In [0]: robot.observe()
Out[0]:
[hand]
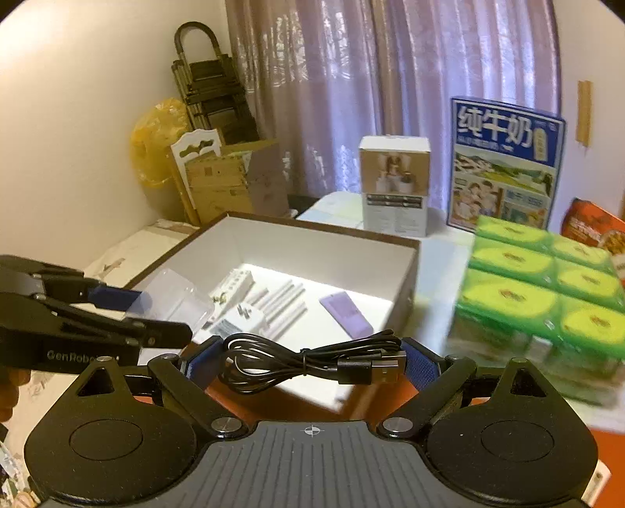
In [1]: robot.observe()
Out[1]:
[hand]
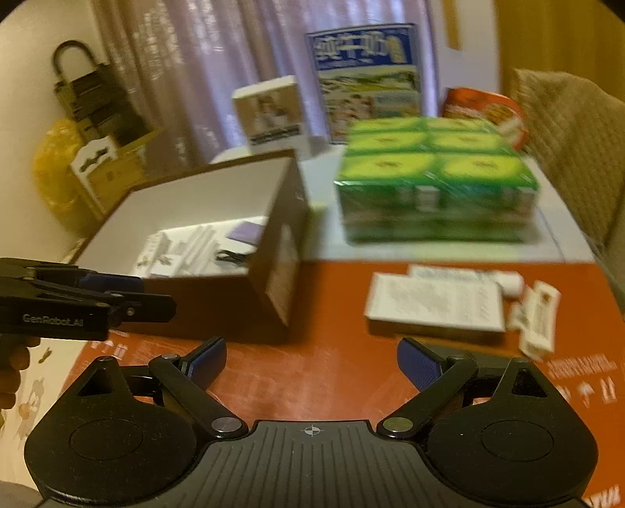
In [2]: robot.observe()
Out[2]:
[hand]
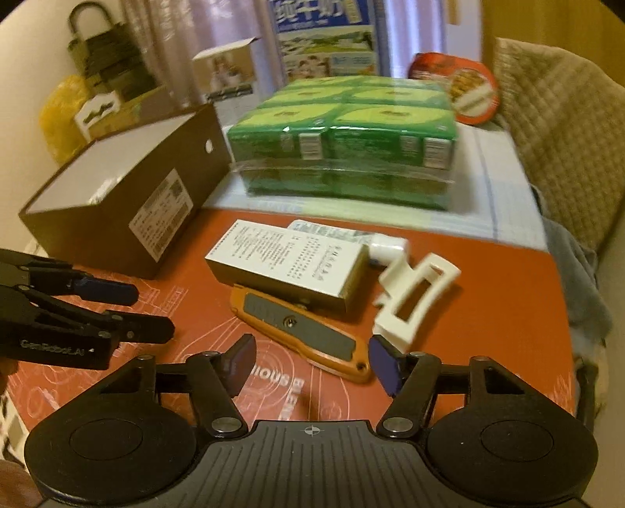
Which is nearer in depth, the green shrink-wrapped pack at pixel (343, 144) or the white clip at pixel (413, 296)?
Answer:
the white clip
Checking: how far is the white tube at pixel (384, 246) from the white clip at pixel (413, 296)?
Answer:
~5.3 centimetres
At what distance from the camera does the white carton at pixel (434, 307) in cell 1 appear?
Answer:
~27.0 centimetres
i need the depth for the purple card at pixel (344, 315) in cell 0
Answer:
~40.0 centimetres
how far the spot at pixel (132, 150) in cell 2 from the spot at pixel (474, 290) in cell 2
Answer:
~60.9 centimetres
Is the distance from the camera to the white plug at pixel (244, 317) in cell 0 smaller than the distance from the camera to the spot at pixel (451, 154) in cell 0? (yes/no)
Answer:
yes
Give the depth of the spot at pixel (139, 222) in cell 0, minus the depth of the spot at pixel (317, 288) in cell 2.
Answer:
129.0 centimetres
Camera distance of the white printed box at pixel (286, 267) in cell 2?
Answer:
~24.4 centimetres
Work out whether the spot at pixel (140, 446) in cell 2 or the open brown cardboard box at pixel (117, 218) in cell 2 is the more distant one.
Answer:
the open brown cardboard box at pixel (117, 218) in cell 2
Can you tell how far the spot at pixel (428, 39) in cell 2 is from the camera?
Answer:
~97.3 centimetres
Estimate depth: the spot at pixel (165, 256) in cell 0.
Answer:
~41.6 centimetres
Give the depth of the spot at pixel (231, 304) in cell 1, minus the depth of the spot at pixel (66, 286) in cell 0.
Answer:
11.6 centimetres
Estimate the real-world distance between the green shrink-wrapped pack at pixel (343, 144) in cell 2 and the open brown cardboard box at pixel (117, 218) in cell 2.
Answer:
~24.7 centimetres
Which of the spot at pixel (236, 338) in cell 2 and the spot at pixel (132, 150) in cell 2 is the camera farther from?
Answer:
the spot at pixel (132, 150) in cell 2
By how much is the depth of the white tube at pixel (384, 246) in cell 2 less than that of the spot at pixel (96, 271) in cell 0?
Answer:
98.4 centimetres
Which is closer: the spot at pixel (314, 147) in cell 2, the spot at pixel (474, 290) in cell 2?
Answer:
the spot at pixel (474, 290) in cell 2
